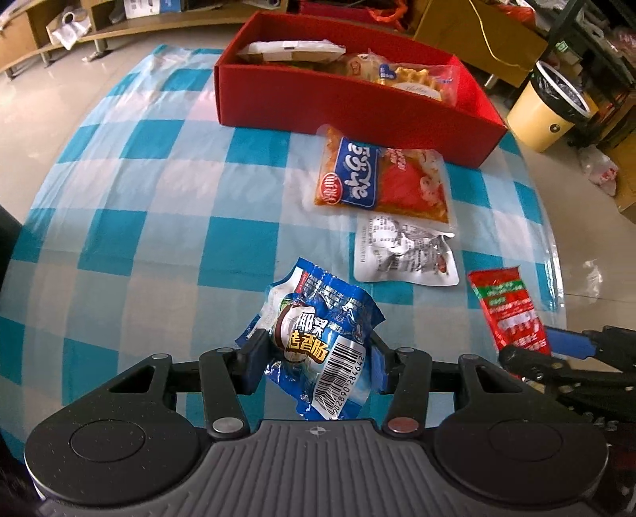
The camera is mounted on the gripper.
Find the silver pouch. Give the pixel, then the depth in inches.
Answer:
(404, 255), 8.9 inches
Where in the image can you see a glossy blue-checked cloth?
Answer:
(158, 223)
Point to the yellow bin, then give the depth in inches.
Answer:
(549, 107), 24.6 inches
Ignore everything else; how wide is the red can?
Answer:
I can't tell, because I don't see any red can.
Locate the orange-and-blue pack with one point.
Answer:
(382, 181)
